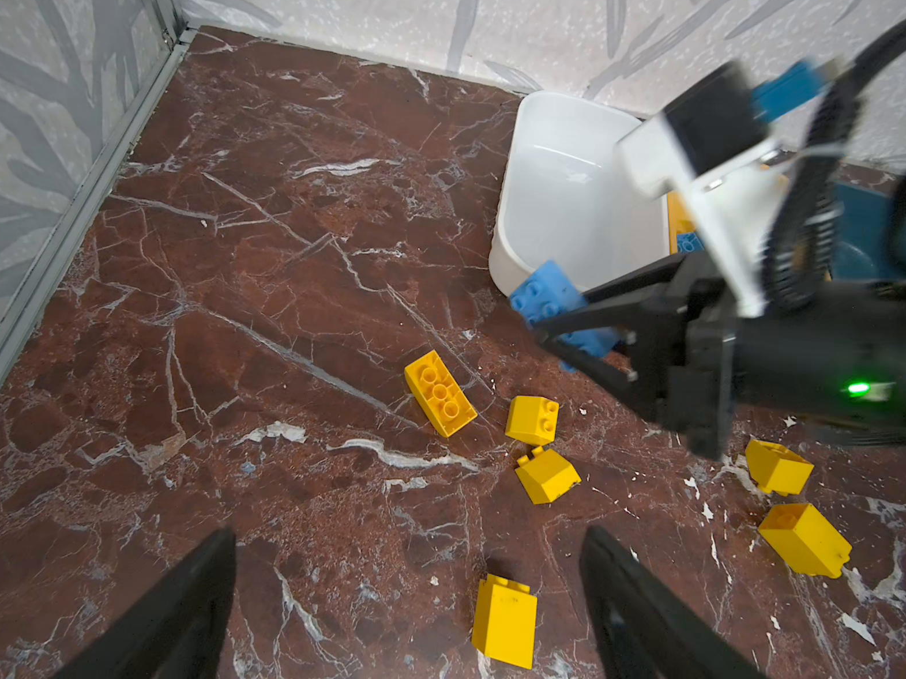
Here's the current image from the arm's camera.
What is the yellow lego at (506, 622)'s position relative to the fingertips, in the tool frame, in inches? right 2.7 / down 7.4 / forward 3.4
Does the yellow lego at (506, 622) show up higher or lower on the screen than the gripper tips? lower
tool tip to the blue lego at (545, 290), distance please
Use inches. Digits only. 7.5
